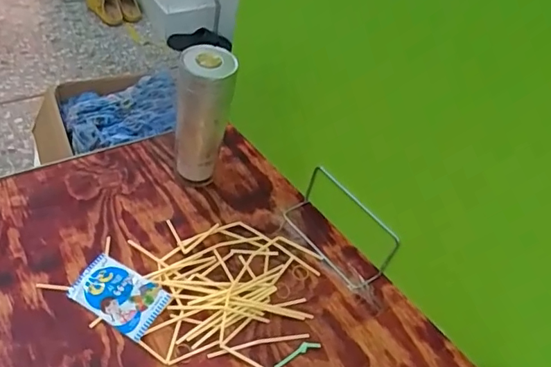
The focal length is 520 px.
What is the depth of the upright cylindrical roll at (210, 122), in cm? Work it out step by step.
Edge pixels: (213, 45), (189, 182)
Actual size: about 18.2 cm
Apparent size = sqrt((213 - 189)^2 + (182 - 45)^2) = 139 px
Depth = focal length * actual size / apparent size = 520 * 18.2 / 139 = 68.1 cm
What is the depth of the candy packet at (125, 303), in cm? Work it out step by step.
Edge pixels: (83, 271), (155, 320)
Actual size: about 10.2 cm
Apparent size = sqrt((155 - 83)^2 + (320 - 271)^2) = 87 px
Depth = focal length * actual size / apparent size = 520 * 10.2 / 87 = 61.0 cm
